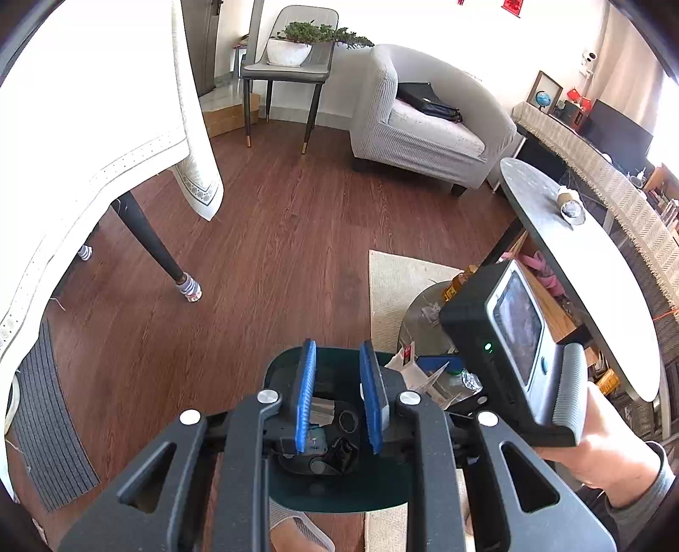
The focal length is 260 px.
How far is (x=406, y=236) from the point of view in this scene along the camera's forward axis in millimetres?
959

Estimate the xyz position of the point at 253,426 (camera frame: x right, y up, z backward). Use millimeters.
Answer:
(-24, -42, -65)

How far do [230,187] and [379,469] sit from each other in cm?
105.3

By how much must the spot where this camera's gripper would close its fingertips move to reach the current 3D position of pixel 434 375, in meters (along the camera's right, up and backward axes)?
(0.097, -0.059, -0.105)

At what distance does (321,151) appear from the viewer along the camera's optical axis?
1.255 meters

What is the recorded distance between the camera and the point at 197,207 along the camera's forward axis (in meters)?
0.406

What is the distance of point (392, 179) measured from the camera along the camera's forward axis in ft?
3.967

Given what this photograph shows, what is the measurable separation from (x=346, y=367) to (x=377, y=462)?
0.760 feet

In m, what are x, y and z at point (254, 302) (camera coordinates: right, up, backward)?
(-0.222, -0.057, -0.676)

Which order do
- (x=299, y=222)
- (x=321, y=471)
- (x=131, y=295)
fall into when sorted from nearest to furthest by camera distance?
(x=321, y=471) → (x=131, y=295) → (x=299, y=222)

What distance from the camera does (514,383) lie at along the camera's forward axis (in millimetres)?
96

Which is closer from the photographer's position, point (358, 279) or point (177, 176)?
point (177, 176)

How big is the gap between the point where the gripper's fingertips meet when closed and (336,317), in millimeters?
572

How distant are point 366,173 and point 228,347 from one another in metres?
1.002

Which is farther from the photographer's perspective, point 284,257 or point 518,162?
point 284,257

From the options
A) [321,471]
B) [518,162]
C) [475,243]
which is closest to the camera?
[518,162]

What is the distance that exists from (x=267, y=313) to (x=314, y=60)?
133.0cm

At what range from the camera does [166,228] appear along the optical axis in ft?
2.503

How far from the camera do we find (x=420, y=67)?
3.369ft

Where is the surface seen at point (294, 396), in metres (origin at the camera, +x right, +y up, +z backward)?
(-0.015, -0.039, -0.082)

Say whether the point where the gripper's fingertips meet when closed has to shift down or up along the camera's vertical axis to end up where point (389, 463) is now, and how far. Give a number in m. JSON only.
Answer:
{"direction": "down", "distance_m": 0.295}

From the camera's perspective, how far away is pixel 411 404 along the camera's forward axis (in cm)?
7.4

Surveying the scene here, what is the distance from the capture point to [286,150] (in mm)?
1203

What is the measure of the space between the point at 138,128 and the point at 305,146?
1.092 metres

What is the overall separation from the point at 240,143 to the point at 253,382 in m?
1.202

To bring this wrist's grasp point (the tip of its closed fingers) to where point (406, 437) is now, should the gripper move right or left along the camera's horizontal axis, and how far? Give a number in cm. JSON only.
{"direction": "right", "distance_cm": 2.0}

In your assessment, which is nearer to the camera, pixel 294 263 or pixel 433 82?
pixel 294 263
